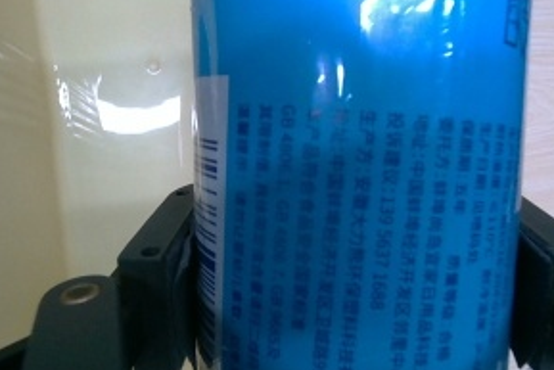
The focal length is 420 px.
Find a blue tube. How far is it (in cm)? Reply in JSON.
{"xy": [361, 46], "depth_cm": 5.8}
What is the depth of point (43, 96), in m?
0.274
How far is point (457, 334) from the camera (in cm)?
6.4
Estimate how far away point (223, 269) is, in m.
0.067
